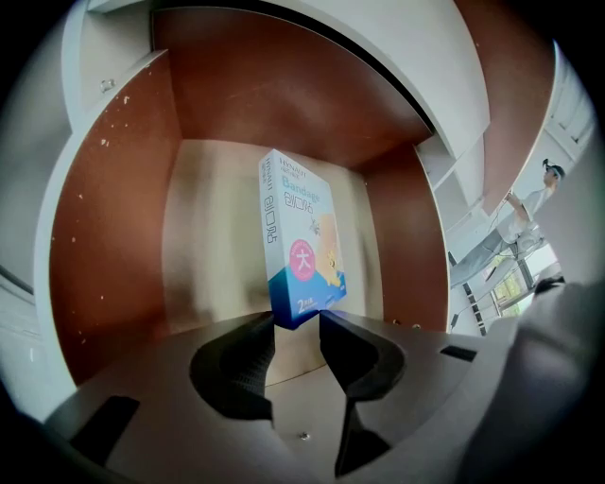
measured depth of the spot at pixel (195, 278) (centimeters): 8.9
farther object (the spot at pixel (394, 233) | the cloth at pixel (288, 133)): No cloth in this image.
